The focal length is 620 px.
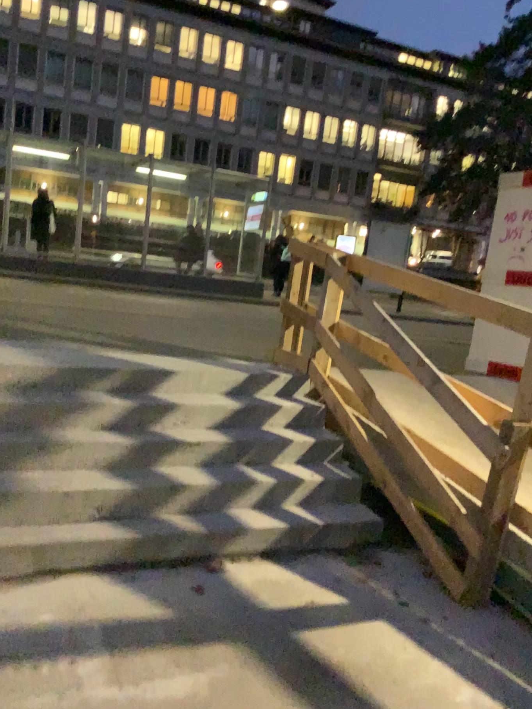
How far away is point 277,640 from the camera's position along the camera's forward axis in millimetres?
2833

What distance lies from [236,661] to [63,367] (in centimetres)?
227

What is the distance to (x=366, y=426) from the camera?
4289mm

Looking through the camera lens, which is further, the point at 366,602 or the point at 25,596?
the point at 366,602

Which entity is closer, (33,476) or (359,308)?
(33,476)

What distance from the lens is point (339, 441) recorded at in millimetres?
4490

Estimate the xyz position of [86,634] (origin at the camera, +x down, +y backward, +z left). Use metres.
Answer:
(1.22, -2.71, 0.78)

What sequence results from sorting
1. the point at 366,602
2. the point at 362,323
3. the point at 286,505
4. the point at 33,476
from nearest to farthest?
the point at 366,602 → the point at 33,476 → the point at 286,505 → the point at 362,323

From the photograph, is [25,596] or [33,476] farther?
[33,476]

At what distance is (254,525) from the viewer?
11.8ft

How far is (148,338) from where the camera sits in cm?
481

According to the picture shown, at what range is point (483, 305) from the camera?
3.41 m

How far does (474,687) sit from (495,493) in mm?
896

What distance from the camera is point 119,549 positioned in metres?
3.21

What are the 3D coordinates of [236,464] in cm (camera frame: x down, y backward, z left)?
(70, -398, 19)

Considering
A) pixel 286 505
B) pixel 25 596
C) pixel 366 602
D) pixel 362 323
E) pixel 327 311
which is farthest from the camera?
pixel 327 311

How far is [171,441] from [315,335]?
4.70 feet

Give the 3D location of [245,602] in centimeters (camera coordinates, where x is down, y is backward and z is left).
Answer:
(123, -310, 10)

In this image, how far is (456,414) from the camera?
10.9ft

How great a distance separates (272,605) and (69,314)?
2696 millimetres

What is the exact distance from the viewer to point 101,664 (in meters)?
2.52

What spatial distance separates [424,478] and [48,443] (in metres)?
2.23

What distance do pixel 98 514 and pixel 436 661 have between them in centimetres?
183
